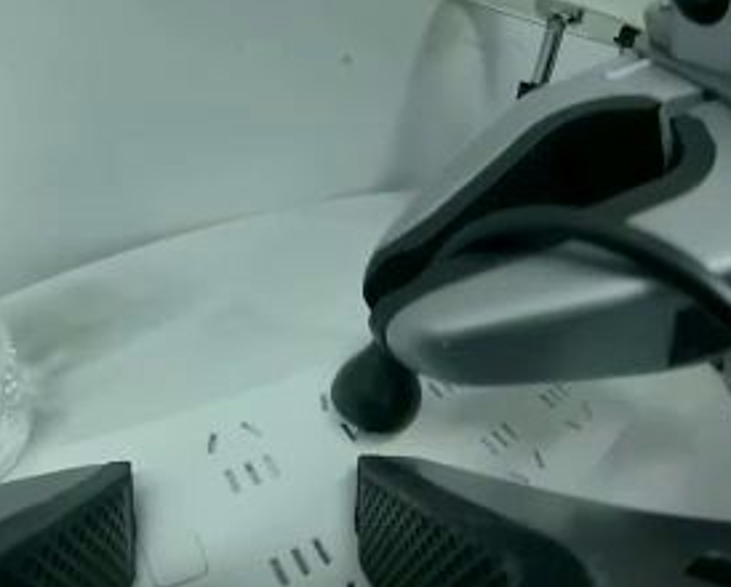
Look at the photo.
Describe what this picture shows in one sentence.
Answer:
A robot gripper's two dark, textured fingers are near a white power strip with many slots on a pale surface, while a grey and black device with a dark rounded tip hangs above it.
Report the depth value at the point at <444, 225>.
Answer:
Its depth is about 106 mm.
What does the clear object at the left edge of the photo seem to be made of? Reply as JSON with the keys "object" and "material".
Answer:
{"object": "clear object at the left edge", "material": "glass or clear plastic"}
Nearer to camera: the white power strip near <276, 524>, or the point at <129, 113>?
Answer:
The white power strip near <276, 524> is the nearer one.
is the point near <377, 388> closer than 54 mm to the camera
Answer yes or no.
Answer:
No.
